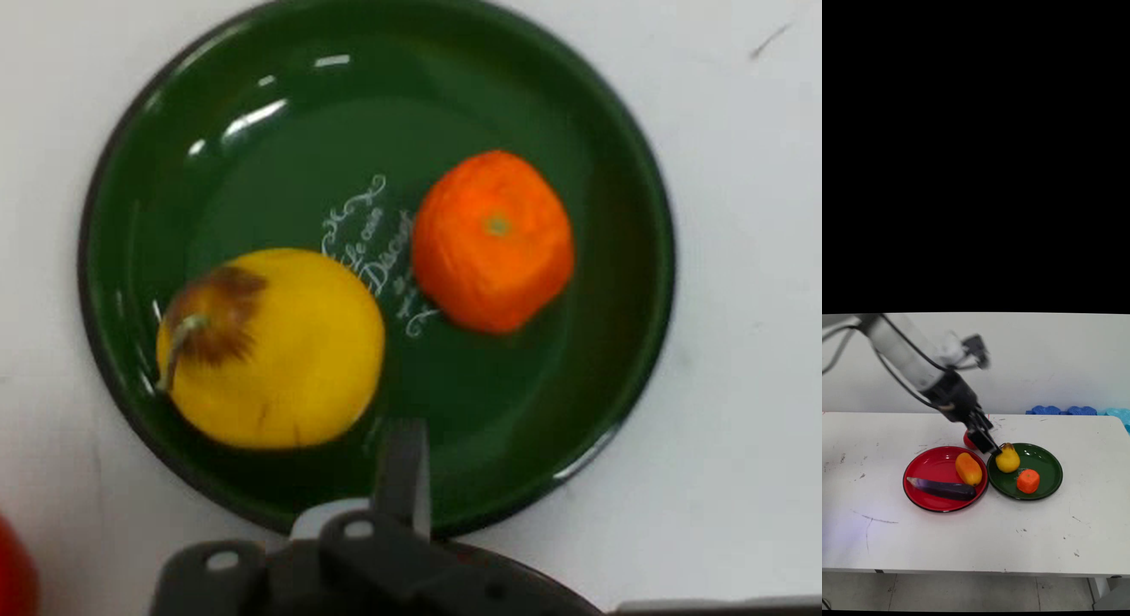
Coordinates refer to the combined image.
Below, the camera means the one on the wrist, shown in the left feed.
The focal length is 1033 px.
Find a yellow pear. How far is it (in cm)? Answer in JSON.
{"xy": [270, 348], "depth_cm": 33.0}
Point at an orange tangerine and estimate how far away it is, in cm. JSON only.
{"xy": [491, 241], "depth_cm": 37.2}
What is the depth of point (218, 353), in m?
0.33
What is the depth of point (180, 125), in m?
0.42
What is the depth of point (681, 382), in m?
0.41
